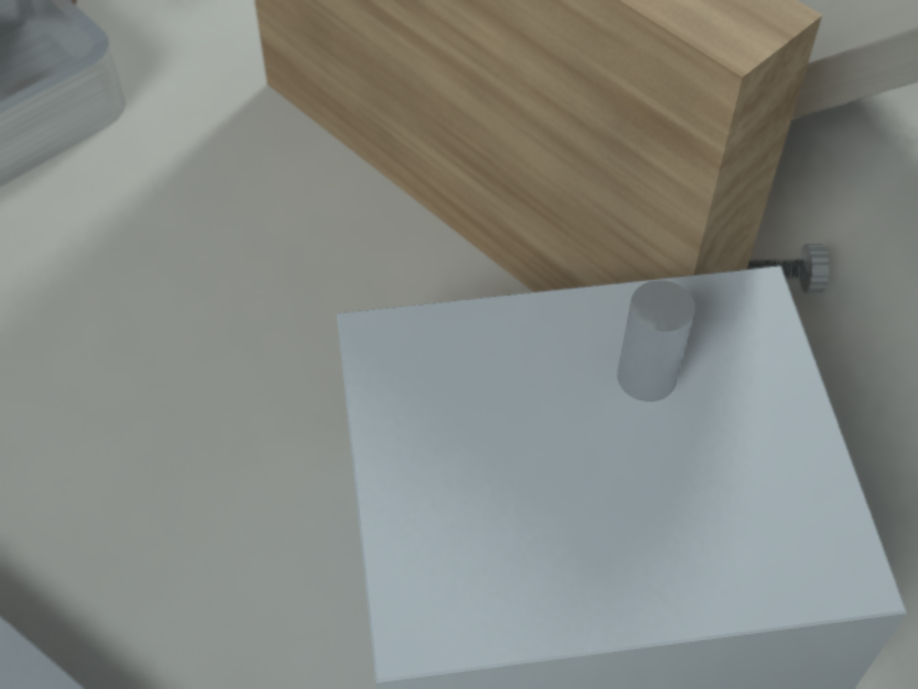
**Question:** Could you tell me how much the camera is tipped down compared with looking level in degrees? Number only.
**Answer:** 54

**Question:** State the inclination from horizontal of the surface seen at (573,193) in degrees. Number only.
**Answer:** 90

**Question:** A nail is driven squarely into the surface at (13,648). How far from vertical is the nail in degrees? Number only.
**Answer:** 0

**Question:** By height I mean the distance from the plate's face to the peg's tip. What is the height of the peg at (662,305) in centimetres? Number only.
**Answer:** 3

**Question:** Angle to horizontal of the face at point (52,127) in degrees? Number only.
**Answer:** 90

